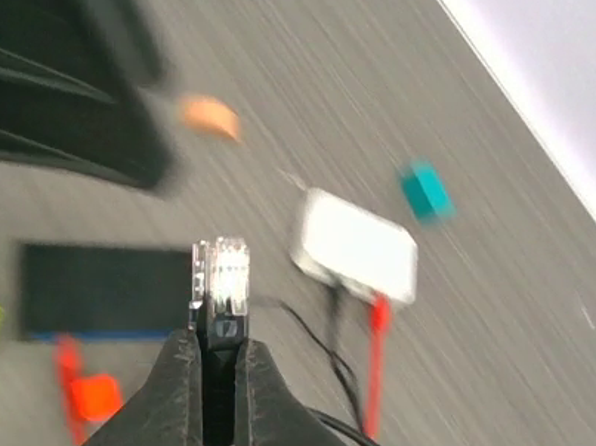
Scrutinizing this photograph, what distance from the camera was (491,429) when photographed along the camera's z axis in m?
0.581

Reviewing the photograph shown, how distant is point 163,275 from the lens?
0.460 metres

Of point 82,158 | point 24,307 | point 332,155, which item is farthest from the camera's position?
point 332,155

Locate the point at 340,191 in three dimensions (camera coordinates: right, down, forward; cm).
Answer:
(3.8, -2.9, 60.6)

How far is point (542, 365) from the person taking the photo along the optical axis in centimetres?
64.1

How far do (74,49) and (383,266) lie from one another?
16.94 inches

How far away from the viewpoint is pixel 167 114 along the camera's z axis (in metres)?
0.549

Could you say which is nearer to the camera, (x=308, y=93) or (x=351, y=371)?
(x=351, y=371)

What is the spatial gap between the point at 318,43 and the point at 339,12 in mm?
57

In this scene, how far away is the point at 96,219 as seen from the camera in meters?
0.480

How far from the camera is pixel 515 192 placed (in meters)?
0.723

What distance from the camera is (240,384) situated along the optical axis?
10.8 centimetres

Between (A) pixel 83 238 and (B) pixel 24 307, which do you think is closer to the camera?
(B) pixel 24 307

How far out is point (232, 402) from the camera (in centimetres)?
9.9

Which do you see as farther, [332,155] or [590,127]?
[590,127]

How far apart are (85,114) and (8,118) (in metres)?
0.020

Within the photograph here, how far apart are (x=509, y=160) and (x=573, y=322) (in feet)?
0.617

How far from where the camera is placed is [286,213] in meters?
0.567

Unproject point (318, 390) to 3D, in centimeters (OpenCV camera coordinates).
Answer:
(1.6, 13.6, 51.2)

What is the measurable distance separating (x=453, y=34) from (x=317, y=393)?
18.64 inches

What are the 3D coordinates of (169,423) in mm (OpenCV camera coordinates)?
(-18, 29, 89)

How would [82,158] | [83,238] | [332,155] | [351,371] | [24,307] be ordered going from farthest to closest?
[332,155]
[351,371]
[83,238]
[24,307]
[82,158]

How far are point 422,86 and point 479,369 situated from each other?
0.308 metres
